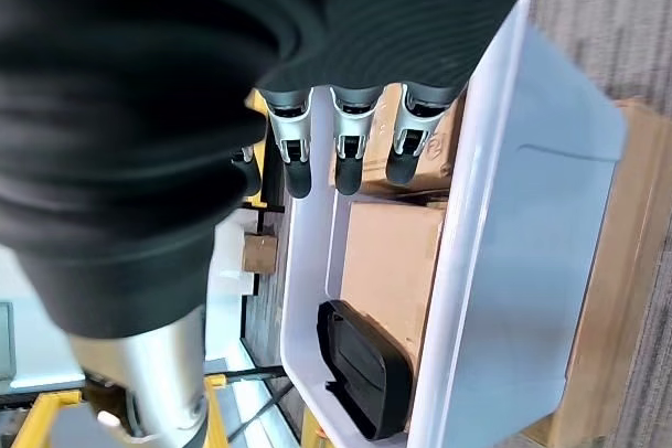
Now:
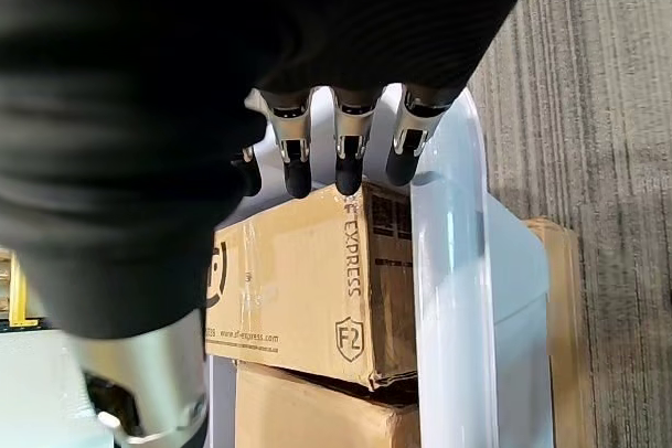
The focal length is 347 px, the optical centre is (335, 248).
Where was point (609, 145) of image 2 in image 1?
out of view
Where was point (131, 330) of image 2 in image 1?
on the gripper
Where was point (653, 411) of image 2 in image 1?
out of view
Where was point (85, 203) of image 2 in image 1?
on the gripper
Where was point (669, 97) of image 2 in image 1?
out of view
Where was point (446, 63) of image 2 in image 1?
on the gripper
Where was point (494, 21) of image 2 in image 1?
on the gripper
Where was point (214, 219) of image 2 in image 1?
on the gripper
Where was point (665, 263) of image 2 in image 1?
out of view
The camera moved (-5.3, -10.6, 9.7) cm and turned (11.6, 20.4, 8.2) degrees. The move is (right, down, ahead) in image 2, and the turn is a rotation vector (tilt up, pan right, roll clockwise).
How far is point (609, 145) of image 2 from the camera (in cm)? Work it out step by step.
Match in image 1: out of view, so can't triangulate
Depth ≈ 47.4 cm
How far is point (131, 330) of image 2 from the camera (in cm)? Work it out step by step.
Match in image 1: it moves with the camera, so can't triangulate
Depth ≈ 6.0 cm
